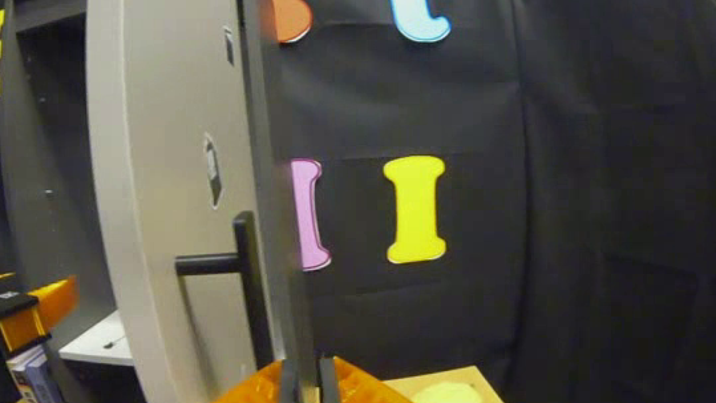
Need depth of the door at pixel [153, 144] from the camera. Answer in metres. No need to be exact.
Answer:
Looks like 0.14 meters.
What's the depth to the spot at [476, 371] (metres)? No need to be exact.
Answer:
I'd say 0.91 meters.
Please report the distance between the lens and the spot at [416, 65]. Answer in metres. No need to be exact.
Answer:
I'd estimate 1.01 meters.
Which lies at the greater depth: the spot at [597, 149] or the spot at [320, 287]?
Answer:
Farther: the spot at [320, 287]
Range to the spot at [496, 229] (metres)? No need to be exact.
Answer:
Approximately 1.09 meters.
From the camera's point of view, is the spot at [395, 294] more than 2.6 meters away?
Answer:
No
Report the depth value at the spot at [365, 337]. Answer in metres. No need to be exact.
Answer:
About 1.07 meters from the camera.
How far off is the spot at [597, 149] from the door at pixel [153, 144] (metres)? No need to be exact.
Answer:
My estimate is 0.93 meters.
